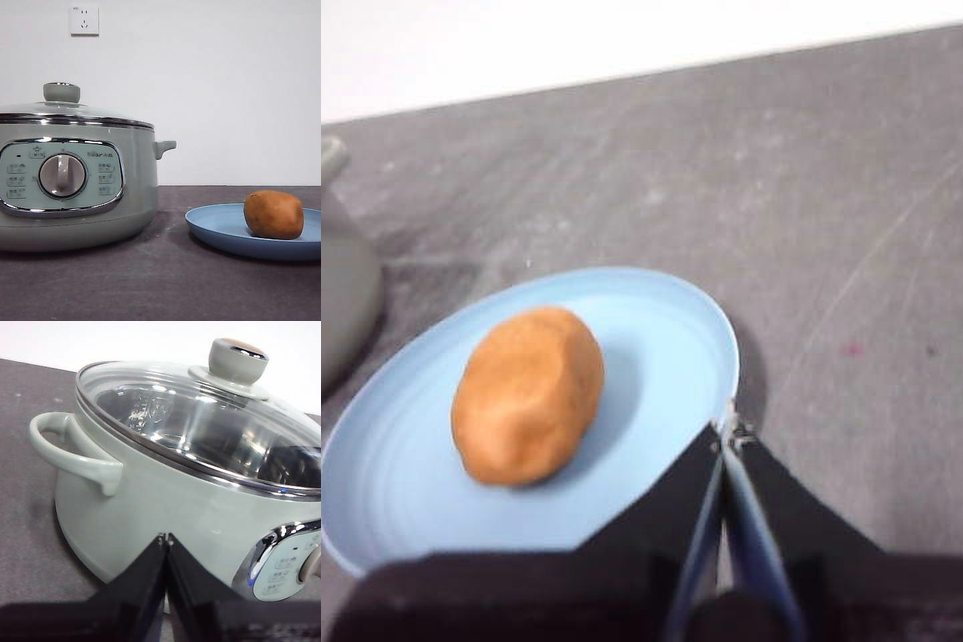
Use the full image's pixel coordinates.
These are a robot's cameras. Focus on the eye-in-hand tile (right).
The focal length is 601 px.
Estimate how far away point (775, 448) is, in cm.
26.8
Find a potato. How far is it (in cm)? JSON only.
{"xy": [530, 393], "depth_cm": 24.5}
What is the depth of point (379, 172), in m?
0.653
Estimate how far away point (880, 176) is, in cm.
43.8
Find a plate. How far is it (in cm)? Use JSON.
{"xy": [677, 348], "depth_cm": 32.5}
